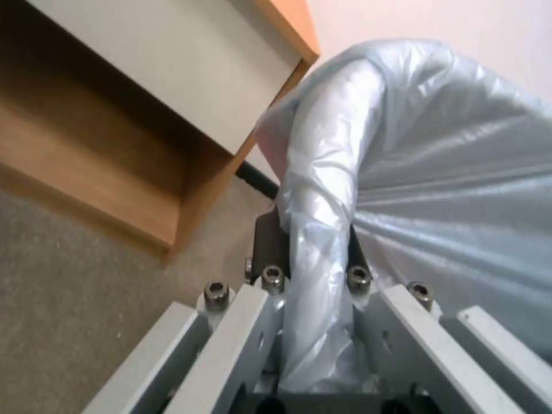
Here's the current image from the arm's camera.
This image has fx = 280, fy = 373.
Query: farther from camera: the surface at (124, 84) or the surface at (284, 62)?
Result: the surface at (124, 84)
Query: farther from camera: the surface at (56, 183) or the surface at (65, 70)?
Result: the surface at (65, 70)
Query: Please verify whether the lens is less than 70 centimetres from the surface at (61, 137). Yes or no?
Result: yes
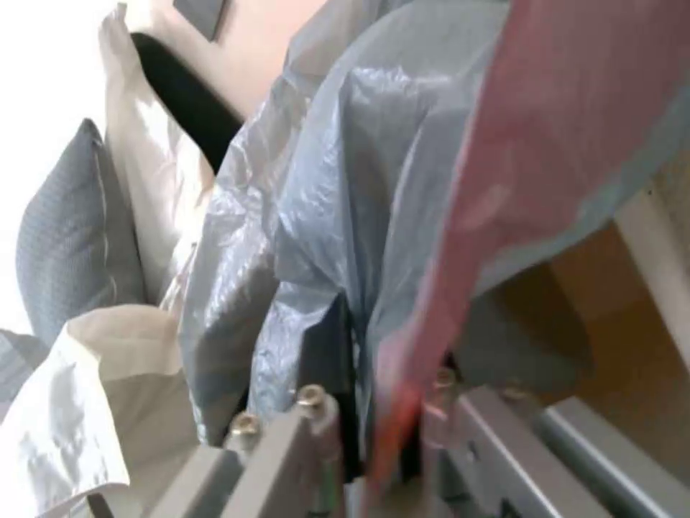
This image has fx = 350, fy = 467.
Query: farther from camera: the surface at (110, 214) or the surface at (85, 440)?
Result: the surface at (110, 214)
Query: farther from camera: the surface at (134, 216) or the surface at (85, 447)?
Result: the surface at (134, 216)
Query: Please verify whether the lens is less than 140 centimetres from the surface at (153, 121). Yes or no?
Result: yes
